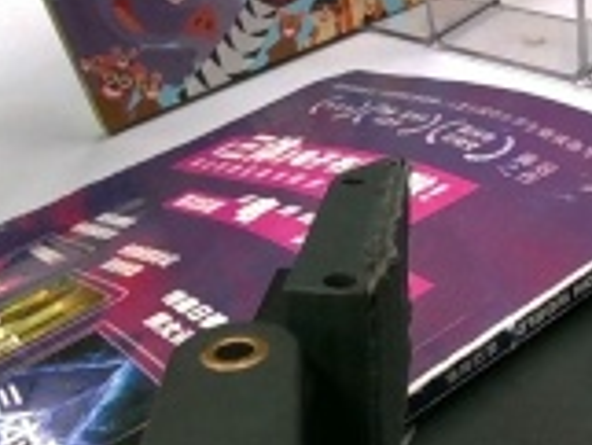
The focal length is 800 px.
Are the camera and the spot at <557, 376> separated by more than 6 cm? yep
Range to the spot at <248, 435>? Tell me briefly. 6.5 cm or so.
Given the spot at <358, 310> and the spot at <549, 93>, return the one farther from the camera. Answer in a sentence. The more distant is the spot at <549, 93>.
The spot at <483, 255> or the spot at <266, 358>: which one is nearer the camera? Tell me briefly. Closer: the spot at <266, 358>
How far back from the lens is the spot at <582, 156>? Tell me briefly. Around 18.8 cm.
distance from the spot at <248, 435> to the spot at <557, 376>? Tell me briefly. Estimated: 9.8 cm.
